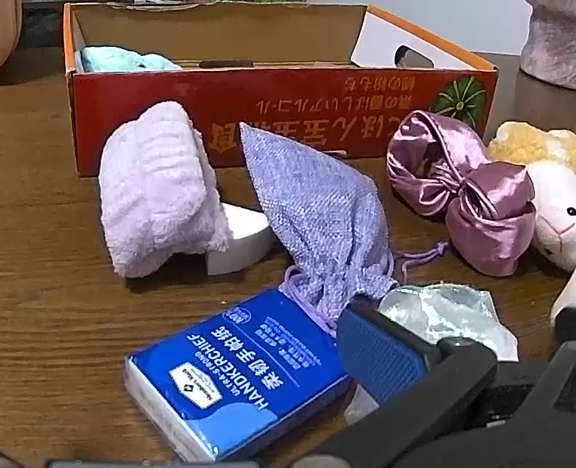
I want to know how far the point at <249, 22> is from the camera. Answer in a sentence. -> Seen from the camera, the point at <249, 22> lies at a depth of 21.8 inches.
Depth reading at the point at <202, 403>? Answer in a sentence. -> The scene depth at the point at <202, 403> is 7.3 inches.
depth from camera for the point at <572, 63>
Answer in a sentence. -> The photo places the point at <572, 63> at a depth of 26.2 inches.
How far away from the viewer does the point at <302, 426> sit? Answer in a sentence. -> Measured from the camera, the point at <302, 426> is 8.4 inches away.
